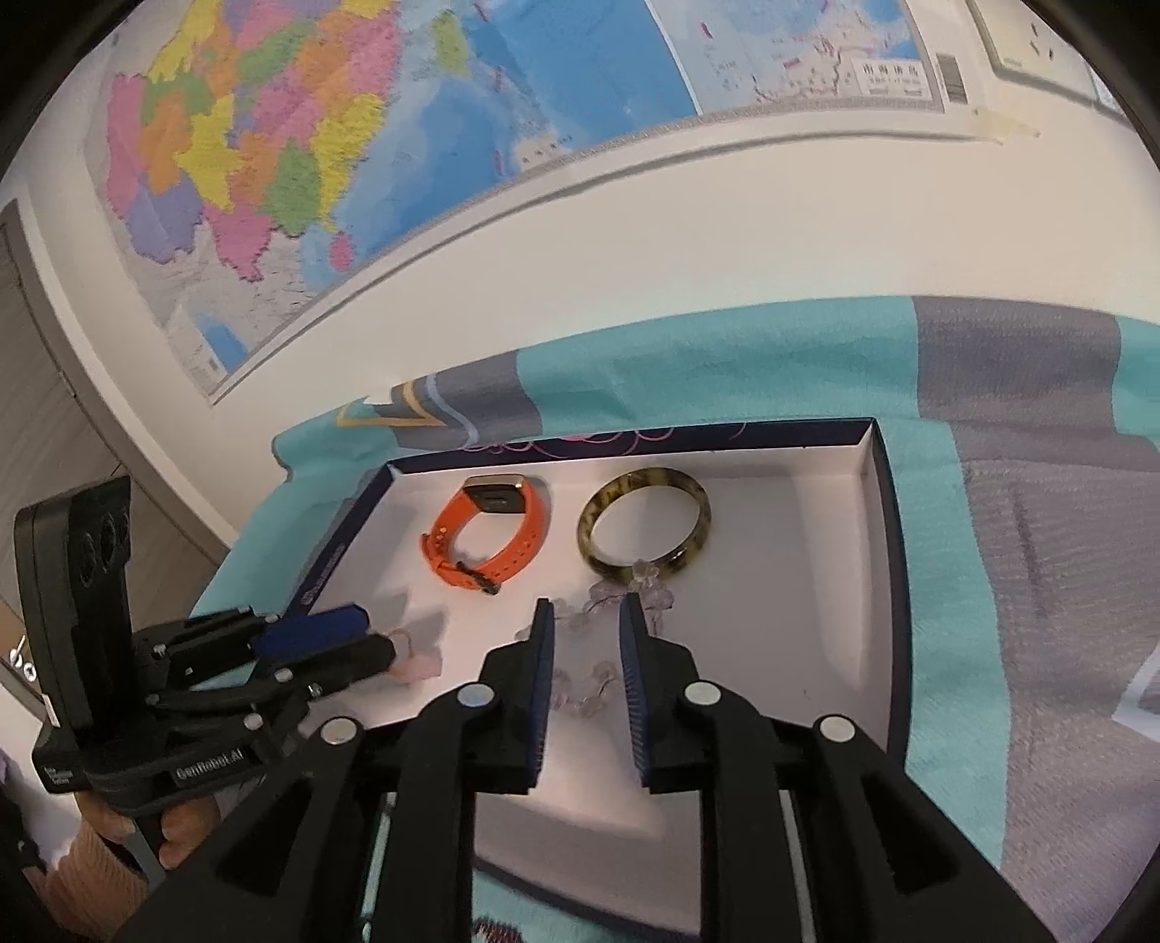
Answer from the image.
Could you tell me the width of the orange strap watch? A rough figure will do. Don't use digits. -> seven centimetres
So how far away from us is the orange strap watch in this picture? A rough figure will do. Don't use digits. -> twenty-four centimetres
